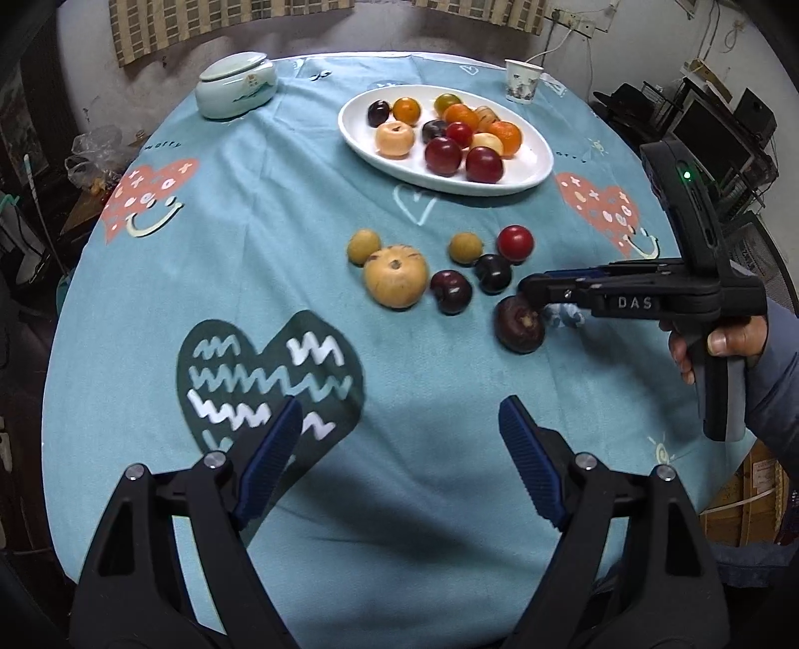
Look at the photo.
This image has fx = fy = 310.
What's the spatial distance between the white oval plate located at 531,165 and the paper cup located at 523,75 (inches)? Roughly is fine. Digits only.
10
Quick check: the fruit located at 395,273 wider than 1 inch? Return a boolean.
True
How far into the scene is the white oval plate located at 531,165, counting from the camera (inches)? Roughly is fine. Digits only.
12
